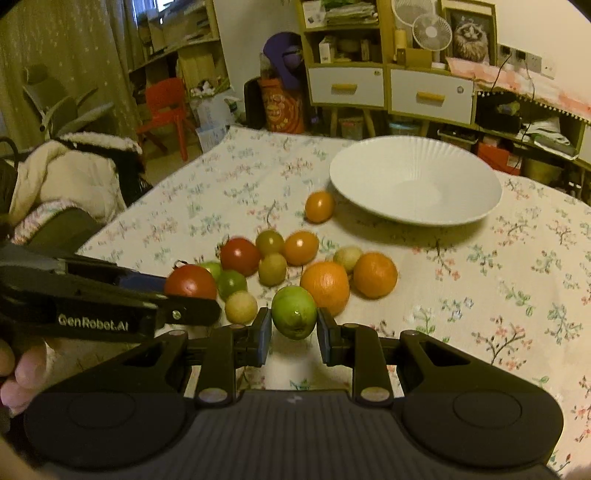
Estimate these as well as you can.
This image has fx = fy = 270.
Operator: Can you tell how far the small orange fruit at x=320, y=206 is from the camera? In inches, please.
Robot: 11.6 inches or so.
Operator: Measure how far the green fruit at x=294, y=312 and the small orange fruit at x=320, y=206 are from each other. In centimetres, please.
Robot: Approximately 17.8 centimetres.
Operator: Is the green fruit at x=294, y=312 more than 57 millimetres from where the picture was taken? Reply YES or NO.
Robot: YES.
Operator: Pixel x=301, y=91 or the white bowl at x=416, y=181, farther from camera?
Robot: That's pixel x=301, y=91.
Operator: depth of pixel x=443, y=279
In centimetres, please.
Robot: Pixel x=443, y=279 sits about 21.6 centimetres away.
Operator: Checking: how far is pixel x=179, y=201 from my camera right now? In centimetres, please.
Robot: That's 39.2 centimetres.
